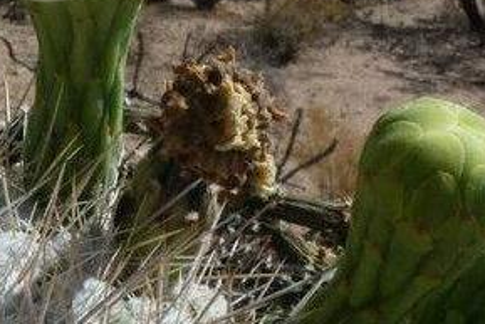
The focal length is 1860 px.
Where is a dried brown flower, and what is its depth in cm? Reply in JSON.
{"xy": [219, 125], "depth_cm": 30.2}
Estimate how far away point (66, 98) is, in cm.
32.5
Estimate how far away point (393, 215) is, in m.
0.291
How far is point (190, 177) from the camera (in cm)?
31.2
